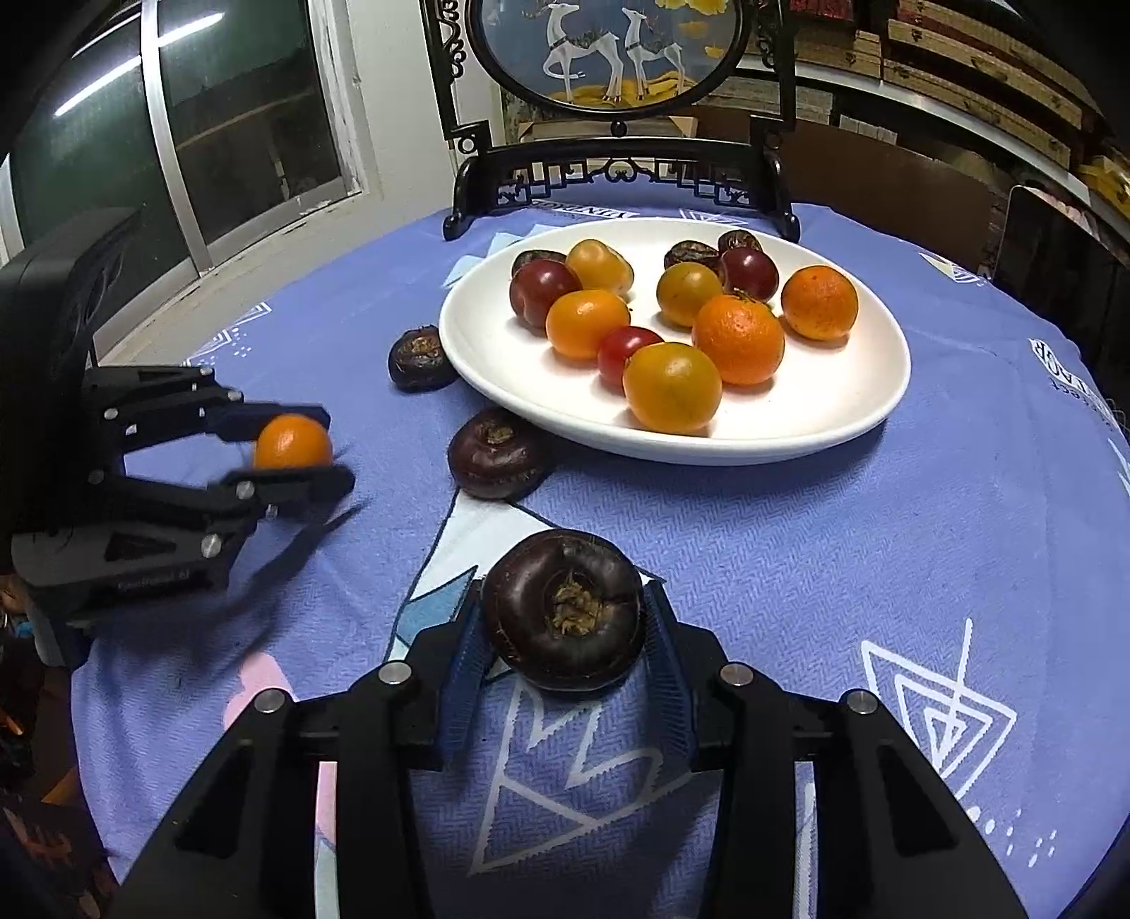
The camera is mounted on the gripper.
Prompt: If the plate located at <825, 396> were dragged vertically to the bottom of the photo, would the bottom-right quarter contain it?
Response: yes

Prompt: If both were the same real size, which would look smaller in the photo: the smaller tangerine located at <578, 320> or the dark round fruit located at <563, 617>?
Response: the smaller tangerine

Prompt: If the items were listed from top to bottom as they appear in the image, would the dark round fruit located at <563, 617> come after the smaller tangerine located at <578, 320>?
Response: yes

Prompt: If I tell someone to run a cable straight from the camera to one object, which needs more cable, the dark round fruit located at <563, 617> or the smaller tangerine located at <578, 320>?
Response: the smaller tangerine

